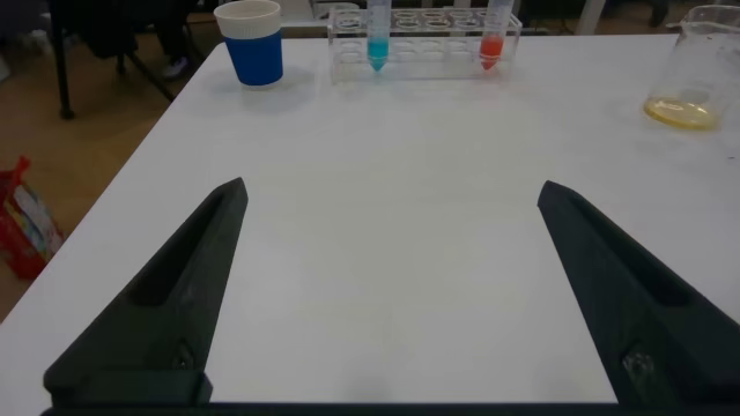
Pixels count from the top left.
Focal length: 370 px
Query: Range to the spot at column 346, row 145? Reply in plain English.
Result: Around 388 millimeters.
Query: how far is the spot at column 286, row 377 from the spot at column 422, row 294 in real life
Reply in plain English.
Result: Somewhere around 102 millimeters.
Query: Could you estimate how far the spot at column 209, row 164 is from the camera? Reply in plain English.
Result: I'd estimate 366 millimeters.
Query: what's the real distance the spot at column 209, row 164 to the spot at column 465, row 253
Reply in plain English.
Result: Just about 255 millimeters.
